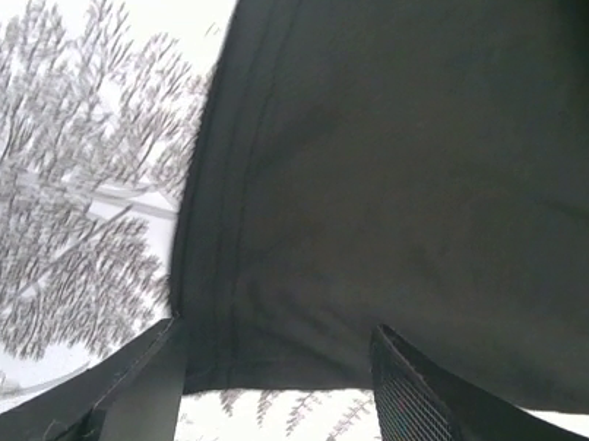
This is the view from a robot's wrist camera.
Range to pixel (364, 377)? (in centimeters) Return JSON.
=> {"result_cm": 20.7}
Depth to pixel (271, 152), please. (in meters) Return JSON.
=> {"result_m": 0.169}
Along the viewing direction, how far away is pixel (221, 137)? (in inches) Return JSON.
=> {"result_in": 6.5}
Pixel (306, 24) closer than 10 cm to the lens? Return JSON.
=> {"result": false}
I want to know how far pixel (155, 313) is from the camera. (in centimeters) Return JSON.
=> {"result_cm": 17.8}
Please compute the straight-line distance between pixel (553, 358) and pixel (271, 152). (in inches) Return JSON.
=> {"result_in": 5.6}
